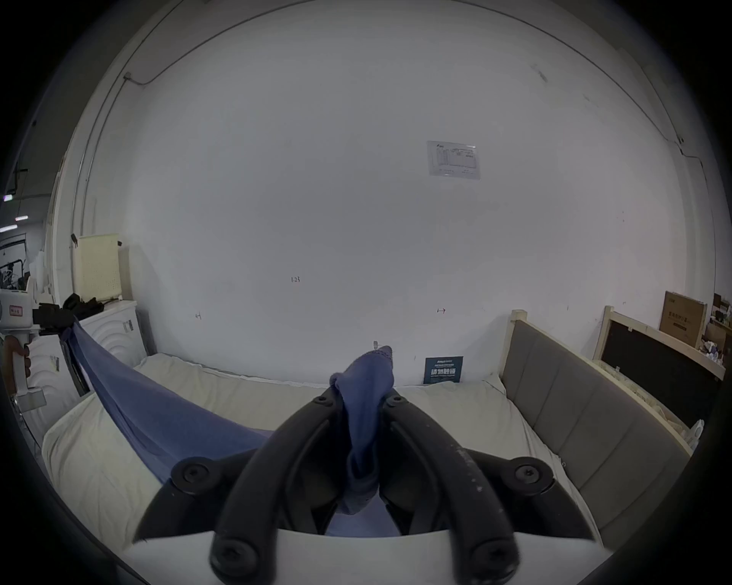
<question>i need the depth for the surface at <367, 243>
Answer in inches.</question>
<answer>about 32.6 inches</answer>
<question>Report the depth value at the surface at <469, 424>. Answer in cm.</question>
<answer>about 58.7 centimetres</answer>
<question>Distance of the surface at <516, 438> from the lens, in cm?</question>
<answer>about 45.9 centimetres</answer>
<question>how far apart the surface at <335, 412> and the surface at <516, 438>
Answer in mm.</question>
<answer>about 725 millimetres</answer>
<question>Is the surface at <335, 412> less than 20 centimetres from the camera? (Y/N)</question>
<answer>Y</answer>
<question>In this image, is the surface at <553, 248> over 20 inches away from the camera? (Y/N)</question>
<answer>Y</answer>
